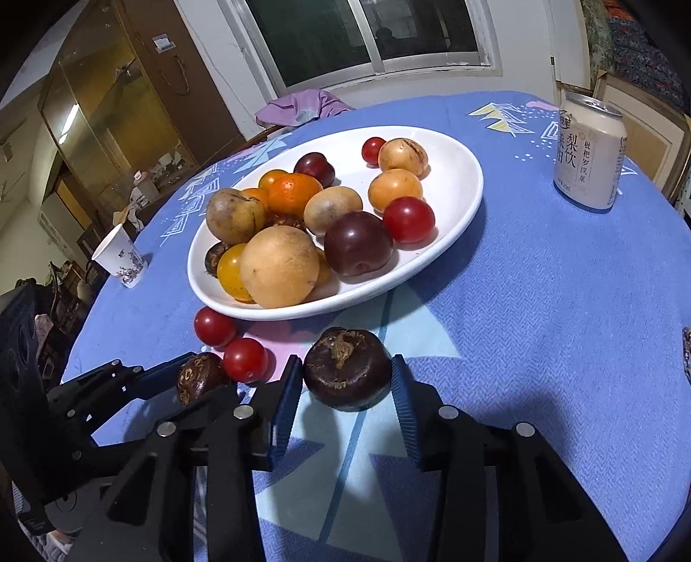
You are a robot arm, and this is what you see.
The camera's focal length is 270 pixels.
the point at (391, 430) / the point at (205, 161) distance (millimetres) ... 1314
the point at (541, 311) observed depth (millimetres) ... 118
range the point at (562, 288) to the point at (340, 210) (millimetres) ... 148
real distance the point at (192, 174) to the point at (398, 158) (millimetres) ... 1122
